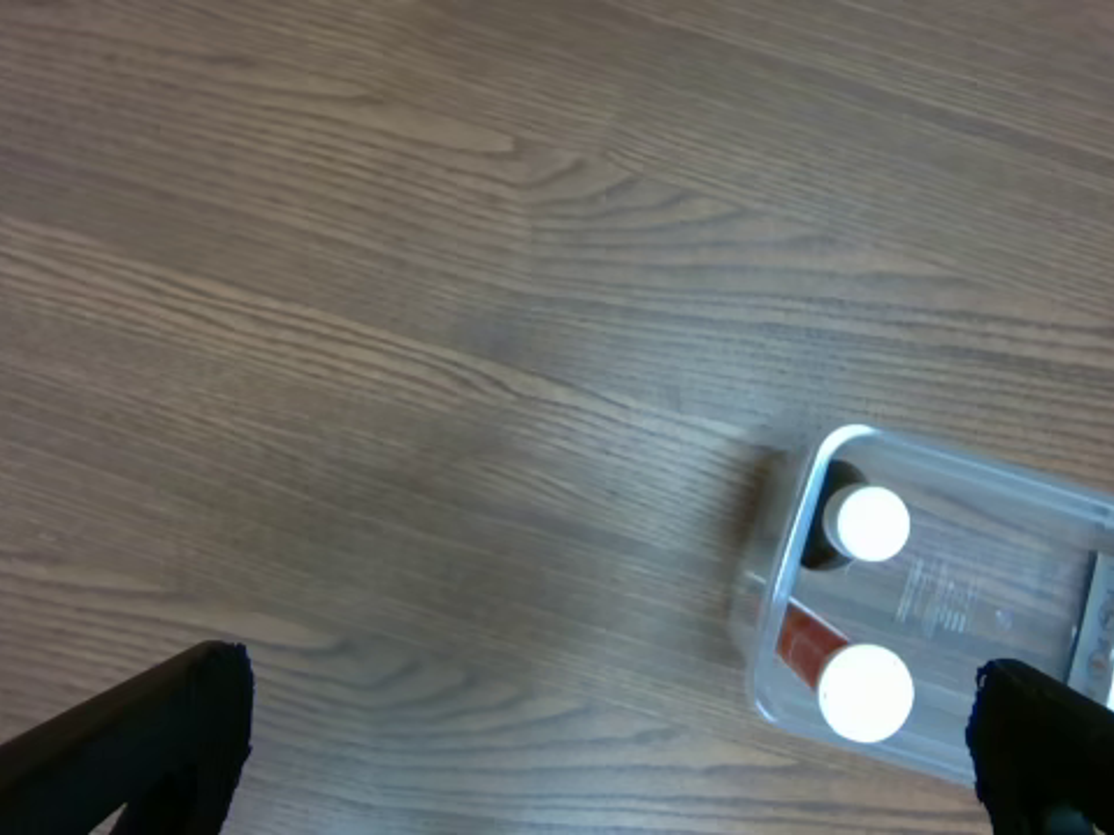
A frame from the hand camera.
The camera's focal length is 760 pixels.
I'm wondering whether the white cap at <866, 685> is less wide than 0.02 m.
No
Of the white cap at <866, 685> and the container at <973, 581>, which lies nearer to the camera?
The white cap
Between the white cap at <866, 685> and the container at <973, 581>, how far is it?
18.6 cm
